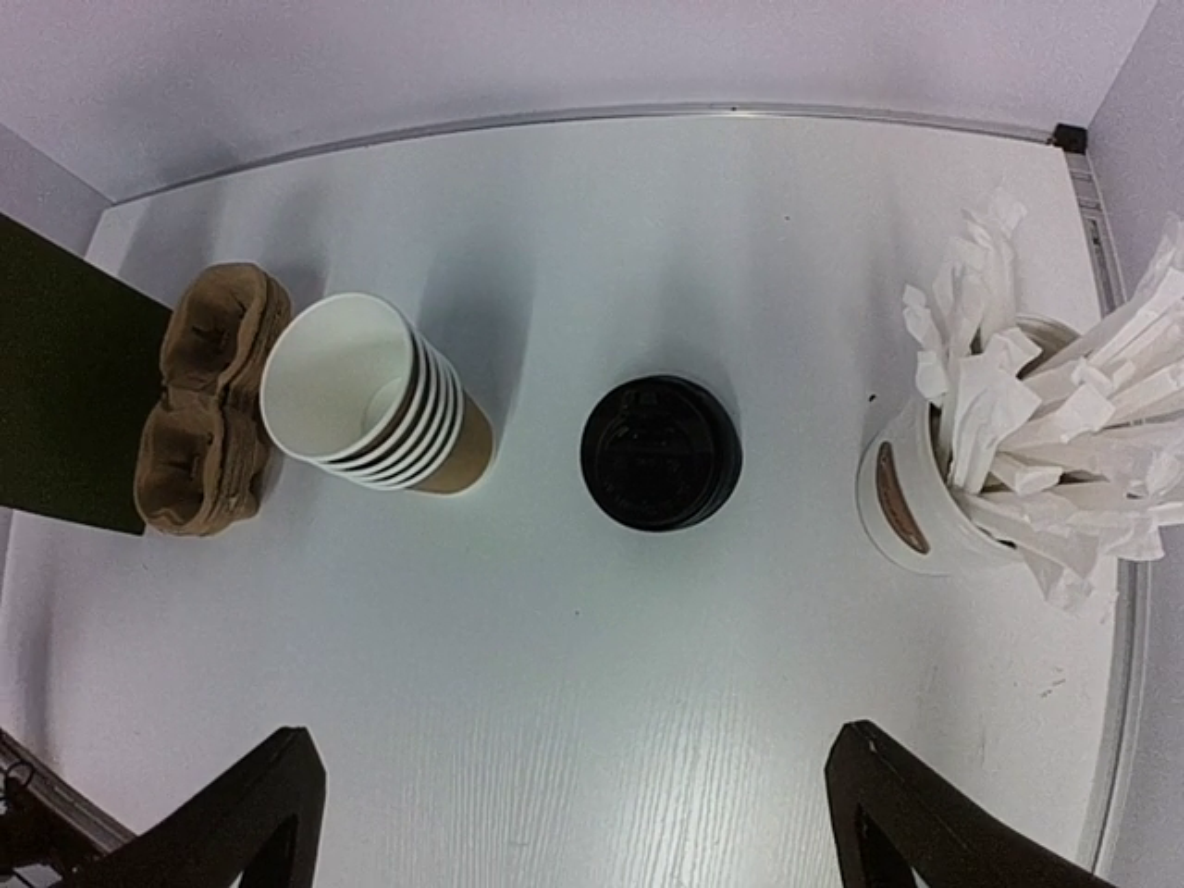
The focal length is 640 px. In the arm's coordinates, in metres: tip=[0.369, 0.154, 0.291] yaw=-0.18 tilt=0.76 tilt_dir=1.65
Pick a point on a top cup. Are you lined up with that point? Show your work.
Top cup: pixel (339, 365)
Spot straight below the gripper: (695, 653)
Error right in the image ≈ -0.181 m
Error up in the image ≈ 0.163 m
Image right, in the arm's axes = (cos(yaw), sin(yaw)) = (cos(-0.18), sin(-0.18)) = (0.984, -0.179)
Image up, in the arm's axes = (-sin(yaw), cos(yaw)) = (0.179, 0.984)
Move = error right × image right + error up × image up = -0.181 × (0.984, -0.179) + 0.163 × (0.179, 0.984) = (-0.149, 0.193) m
New position = tip + move = (0.369, 0.154) + (-0.149, 0.193) = (0.220, 0.347) m
Distance to move = √((-0.149)² + 0.193²) = 0.244 m
Lined up (within 0.02 m)? 0.244 ≥ 0.02, so no
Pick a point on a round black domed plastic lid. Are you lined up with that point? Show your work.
Round black domed plastic lid: pixel (659, 448)
Spot straight below the gripper: (695, 653)
Error right in the image ≈ -0.011 m
Error up in the image ≈ 0.118 m
Image right, in the arm's axes = (cos(yaw), sin(yaw)) = (cos(-0.18), sin(-0.18)) = (0.984, -0.179)
Image up, in the arm's axes = (-sin(yaw), cos(yaw)) = (0.179, 0.984)
Move = error right × image right + error up × image up = -0.011 × (0.984, -0.179) + 0.118 × (0.179, 0.984) = (0.010, 0.118) m
New position = tip + move = (0.369, 0.154) + (0.010, 0.118) = (0.379, 0.272) m
Distance to move = √(0.010² + 0.118²) = 0.118 m
Lined up (within 0.02 m)? 0.118 ≥ 0.02, so no
